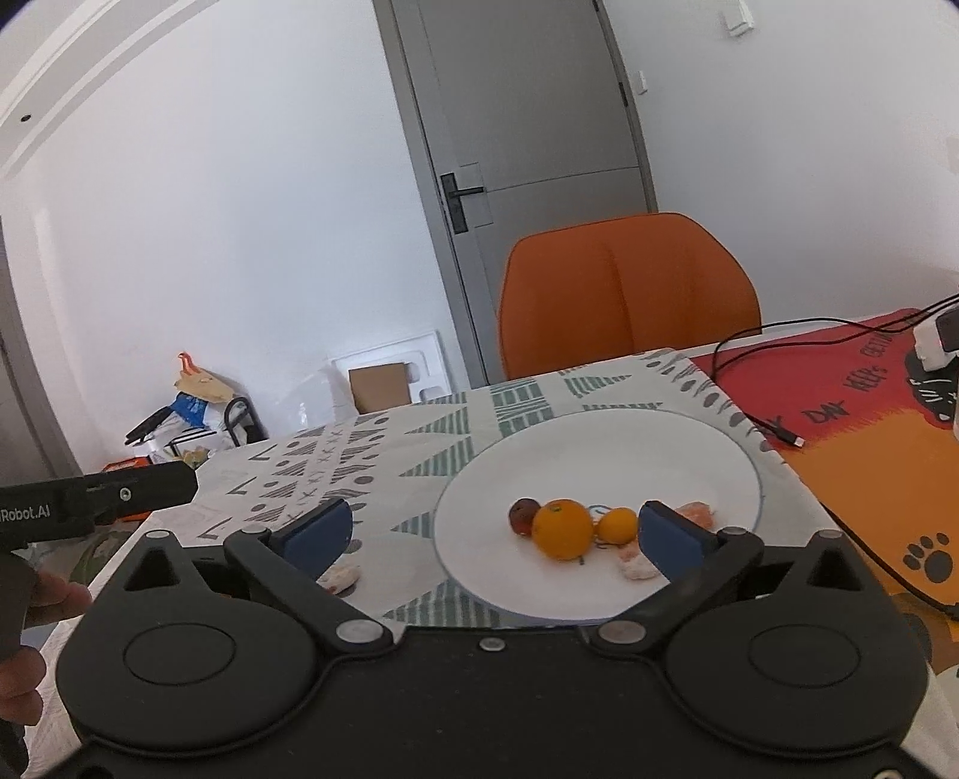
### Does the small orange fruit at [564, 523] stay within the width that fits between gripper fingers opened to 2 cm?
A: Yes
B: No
B: No

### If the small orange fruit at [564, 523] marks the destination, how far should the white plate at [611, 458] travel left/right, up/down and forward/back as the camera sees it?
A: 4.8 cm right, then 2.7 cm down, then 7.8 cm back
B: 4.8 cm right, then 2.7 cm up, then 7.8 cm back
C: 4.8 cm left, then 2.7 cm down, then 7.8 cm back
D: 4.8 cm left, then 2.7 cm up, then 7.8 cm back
C: 4.8 cm left, then 2.7 cm down, then 7.8 cm back

